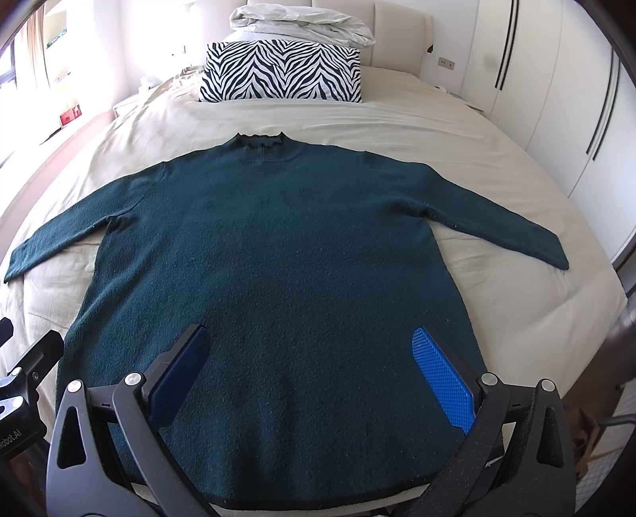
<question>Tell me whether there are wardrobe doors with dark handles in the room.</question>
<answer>Yes, there are.</answer>
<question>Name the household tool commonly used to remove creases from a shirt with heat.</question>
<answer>An iron</answer>
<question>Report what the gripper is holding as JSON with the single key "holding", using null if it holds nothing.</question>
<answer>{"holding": null}</answer>
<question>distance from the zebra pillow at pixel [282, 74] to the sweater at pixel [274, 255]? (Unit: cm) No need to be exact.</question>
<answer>77 cm.</answer>
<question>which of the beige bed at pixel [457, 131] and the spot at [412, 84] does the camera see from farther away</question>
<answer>The spot at [412, 84].</answer>
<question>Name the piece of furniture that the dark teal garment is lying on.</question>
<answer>The bed</answer>
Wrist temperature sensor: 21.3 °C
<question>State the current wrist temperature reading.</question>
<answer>The wrist temperature sensor reads 21.3 °C.</answer>
